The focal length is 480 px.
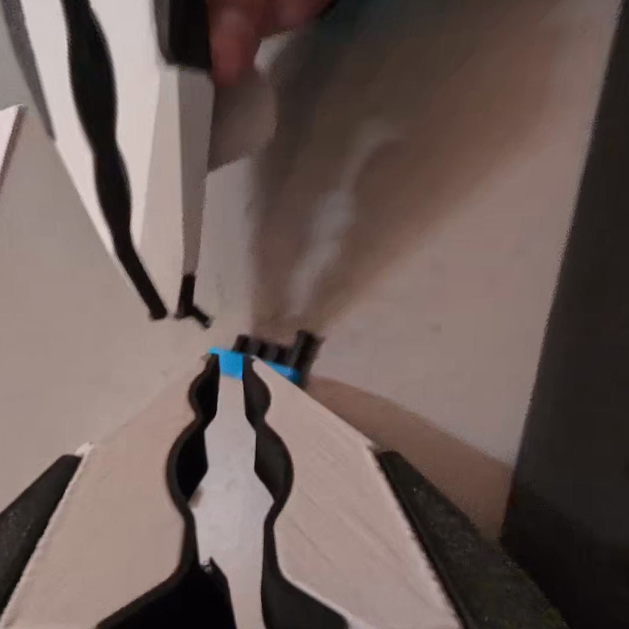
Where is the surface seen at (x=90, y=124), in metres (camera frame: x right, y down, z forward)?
(-0.068, -0.055, 0.145)

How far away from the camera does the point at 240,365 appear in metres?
0.177

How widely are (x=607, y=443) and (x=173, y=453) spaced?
3.96 inches

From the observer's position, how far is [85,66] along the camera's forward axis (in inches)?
5.72

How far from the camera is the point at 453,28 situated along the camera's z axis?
0.213 metres

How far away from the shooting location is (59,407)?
7.81 inches

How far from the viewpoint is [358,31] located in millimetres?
230

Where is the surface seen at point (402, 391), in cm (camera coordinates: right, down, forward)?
(2.7, 2.6, 15.8)

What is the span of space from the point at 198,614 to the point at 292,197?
0.531 feet

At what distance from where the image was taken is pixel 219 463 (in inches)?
6.48

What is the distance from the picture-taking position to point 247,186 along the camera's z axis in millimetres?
216

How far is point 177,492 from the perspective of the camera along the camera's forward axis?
0.259 feet

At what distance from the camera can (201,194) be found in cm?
13.8

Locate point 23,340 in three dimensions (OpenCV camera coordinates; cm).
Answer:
(-14.9, 1.3, 22.3)
